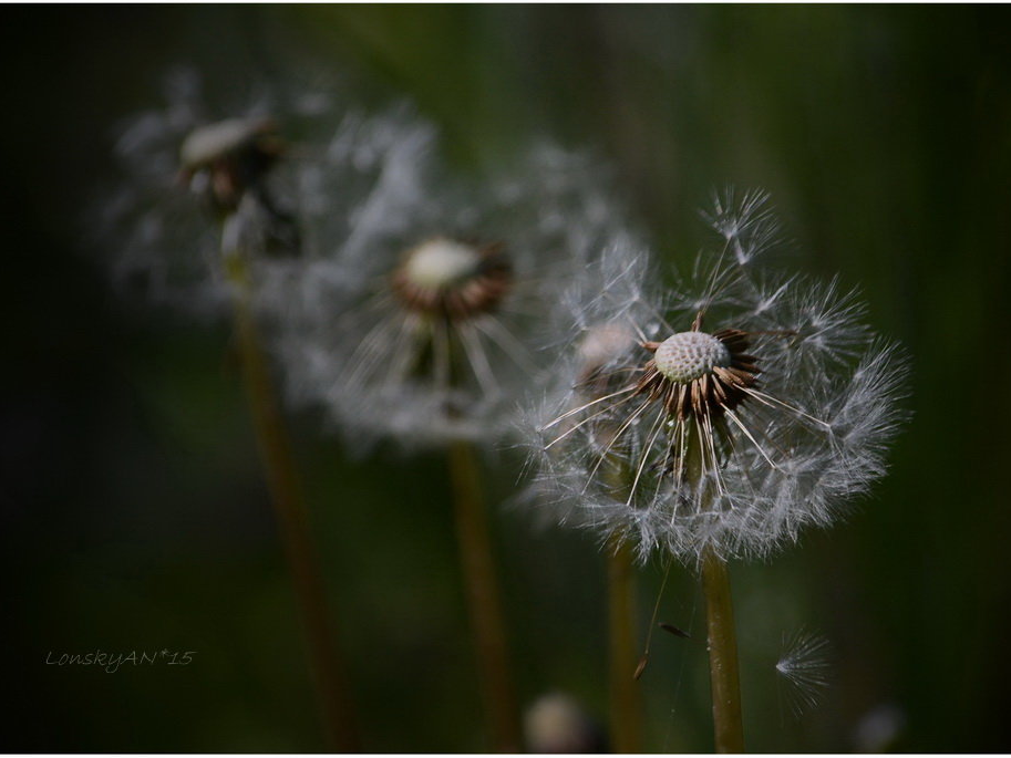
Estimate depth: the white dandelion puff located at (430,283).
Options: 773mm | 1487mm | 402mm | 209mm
209mm
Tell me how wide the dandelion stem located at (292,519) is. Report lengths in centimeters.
0.3cm
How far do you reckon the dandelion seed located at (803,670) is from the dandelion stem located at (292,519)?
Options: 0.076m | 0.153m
0.076m
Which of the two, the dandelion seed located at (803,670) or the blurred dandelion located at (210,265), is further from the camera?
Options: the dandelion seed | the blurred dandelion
the blurred dandelion
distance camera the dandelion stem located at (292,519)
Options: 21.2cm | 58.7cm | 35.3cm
21.2cm
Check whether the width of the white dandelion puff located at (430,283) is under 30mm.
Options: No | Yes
No
